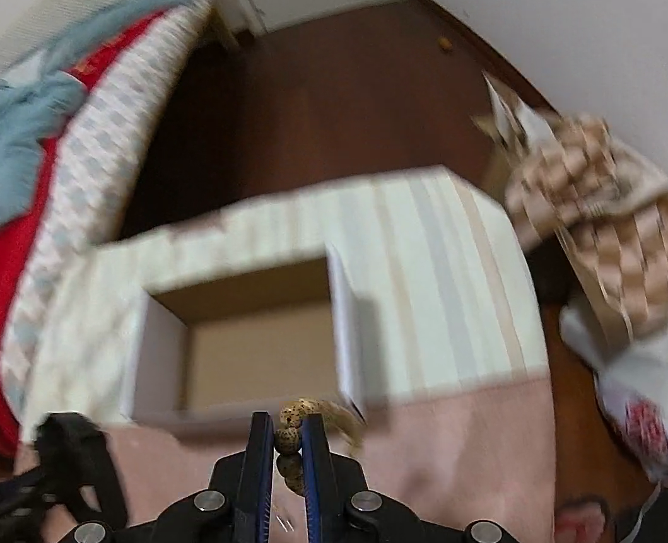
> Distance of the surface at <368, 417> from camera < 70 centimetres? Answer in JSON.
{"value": true}
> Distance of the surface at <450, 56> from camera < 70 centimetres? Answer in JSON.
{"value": false}
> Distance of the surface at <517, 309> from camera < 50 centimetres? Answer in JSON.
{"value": true}
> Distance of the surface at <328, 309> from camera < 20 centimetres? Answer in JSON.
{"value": false}
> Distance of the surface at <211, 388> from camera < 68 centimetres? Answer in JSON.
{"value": true}
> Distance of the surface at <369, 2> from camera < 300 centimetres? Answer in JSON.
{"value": true}
